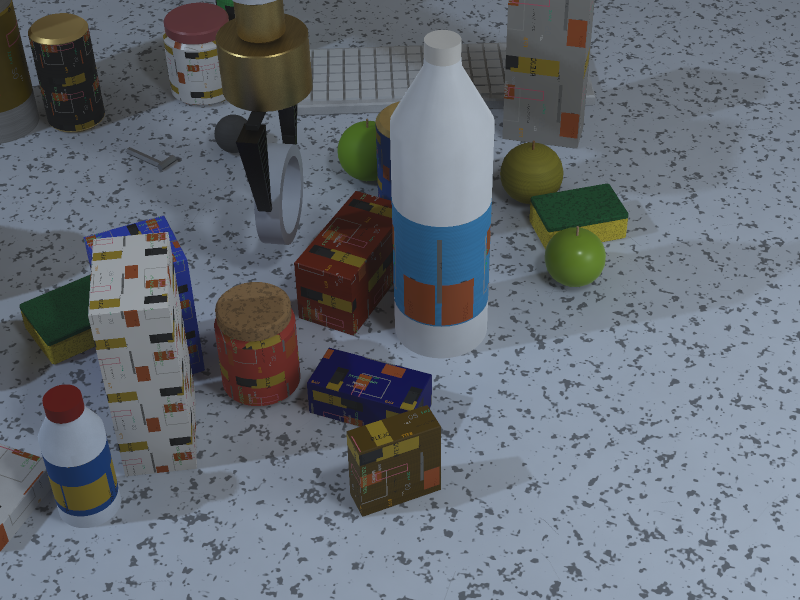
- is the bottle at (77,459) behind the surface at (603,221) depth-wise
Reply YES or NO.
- NO
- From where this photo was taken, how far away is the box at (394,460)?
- About 1.05 metres
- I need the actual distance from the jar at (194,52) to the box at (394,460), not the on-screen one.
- About 0.65 metres
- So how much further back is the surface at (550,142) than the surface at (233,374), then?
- About 0.32 metres
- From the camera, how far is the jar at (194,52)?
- About 1.50 metres
